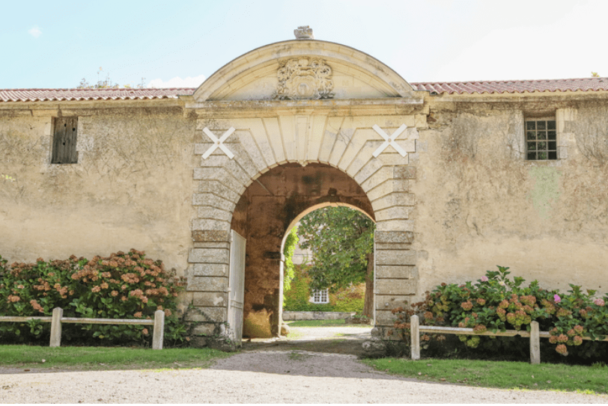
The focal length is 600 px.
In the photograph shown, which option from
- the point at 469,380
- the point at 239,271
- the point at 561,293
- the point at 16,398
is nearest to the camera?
the point at 16,398

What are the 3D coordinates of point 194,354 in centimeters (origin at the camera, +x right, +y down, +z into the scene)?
(-167, 231, 912)

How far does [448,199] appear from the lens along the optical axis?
411 inches

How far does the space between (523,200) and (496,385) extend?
4.11 m

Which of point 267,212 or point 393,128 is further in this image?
point 267,212

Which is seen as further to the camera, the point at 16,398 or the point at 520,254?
the point at 520,254

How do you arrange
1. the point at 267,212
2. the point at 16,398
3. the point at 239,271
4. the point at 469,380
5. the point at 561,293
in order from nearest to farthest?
the point at 16,398, the point at 469,380, the point at 561,293, the point at 239,271, the point at 267,212

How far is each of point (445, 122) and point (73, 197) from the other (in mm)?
6938

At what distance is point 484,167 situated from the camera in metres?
10.5

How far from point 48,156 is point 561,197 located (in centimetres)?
933

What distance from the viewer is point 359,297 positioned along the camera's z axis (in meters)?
29.8

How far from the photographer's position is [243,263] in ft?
41.2

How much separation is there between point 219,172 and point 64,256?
3.22 m

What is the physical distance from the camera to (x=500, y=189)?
409 inches

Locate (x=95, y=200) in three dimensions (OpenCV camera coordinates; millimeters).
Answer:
(-3851, -41, 11070)

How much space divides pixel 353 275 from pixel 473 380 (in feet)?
51.5

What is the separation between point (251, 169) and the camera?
35.6ft

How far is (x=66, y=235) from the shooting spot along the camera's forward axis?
11.0 metres

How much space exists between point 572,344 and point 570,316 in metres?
0.44

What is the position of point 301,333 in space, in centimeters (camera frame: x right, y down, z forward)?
(-7, 354, 1620)

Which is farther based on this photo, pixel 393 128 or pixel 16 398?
pixel 393 128

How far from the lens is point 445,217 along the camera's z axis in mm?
10367

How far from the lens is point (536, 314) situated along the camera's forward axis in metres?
8.88
